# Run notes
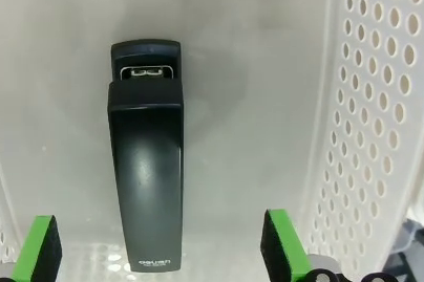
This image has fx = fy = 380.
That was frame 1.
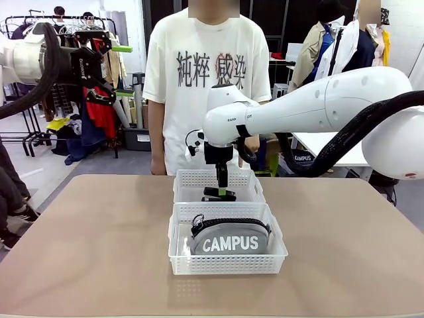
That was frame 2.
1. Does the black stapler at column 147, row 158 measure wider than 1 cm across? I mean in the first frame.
yep
